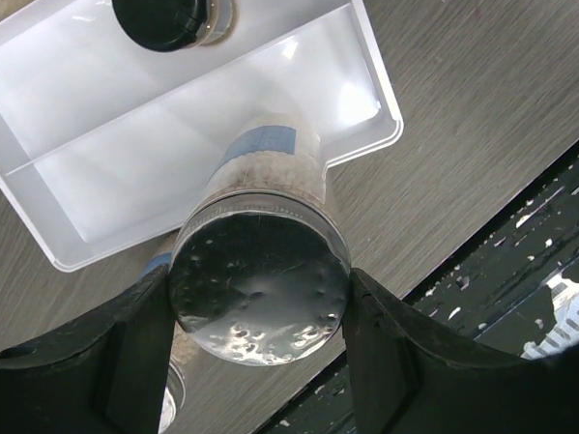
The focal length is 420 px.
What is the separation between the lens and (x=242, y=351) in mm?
134

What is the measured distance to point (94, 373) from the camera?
70mm

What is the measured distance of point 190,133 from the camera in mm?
301

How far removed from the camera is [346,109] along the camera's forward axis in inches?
11.49

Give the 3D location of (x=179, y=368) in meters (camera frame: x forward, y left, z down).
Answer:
(0.225, 0.061, 0.083)

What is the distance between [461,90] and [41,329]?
1.350 feet

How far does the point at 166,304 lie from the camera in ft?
0.40

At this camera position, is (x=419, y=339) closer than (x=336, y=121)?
Yes

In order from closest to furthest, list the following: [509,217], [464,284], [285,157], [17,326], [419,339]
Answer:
[419,339], [285,157], [509,217], [464,284], [17,326]

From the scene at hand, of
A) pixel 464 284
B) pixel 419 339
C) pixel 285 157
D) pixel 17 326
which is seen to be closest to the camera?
pixel 419 339

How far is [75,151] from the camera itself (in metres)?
0.31

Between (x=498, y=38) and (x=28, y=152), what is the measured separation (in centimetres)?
34.2

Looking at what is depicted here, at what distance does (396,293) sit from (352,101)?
0.529ft

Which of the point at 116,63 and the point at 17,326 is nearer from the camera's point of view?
the point at 116,63

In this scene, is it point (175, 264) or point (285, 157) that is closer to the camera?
point (175, 264)

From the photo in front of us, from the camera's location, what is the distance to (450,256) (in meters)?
0.34

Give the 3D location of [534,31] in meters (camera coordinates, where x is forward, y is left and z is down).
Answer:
(0.271, -0.153, -0.117)

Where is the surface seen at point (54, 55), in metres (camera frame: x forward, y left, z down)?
(0.282, 0.165, -0.113)

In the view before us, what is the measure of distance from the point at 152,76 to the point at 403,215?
0.21 metres

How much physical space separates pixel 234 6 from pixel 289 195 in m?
0.18

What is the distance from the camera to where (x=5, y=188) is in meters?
0.28

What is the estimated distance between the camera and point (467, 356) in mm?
68

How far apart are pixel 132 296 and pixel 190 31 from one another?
0.12 meters
